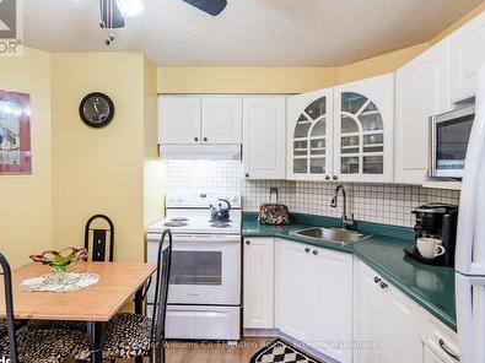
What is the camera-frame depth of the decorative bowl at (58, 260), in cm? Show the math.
Edge pixels: (30, 259), (87, 252)
Actual span across the view ≈ 33.3 cm
Span in the image = √((87 − 30)² + (259 − 252)²) = 57 px
Focal length ≈ 290 px
Distance from the camera = focal length × actual span / span in the image = 290 × 33.3 / 57 = 169.4 cm
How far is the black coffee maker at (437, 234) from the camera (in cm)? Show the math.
Edge pixels: (435, 202), (435, 264)
Actual span across the view ≈ 34.1 cm
Span in the image = 264 − 202 = 62 px
Distance from the camera = focal length × actual span / span in the image = 290 × 34.1 / 62 = 159.5 cm
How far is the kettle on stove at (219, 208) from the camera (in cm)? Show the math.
Edge pixels: (220, 198), (220, 221)
Actual span across the view ≈ 23.2 cm
Span in the image = 221 − 198 = 23 px
Distance from the camera = focal length × actual span / span in the image = 290 × 23.2 / 23 = 292.5 cm
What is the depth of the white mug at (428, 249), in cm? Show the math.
Edge pixels: (416, 248), (445, 248)
Actual span across the view ≈ 15.9 cm
Span in the image = 445 − 416 = 29 px
Distance from the camera = focal length × actual span / span in the image = 290 × 15.9 / 29 = 159.0 cm
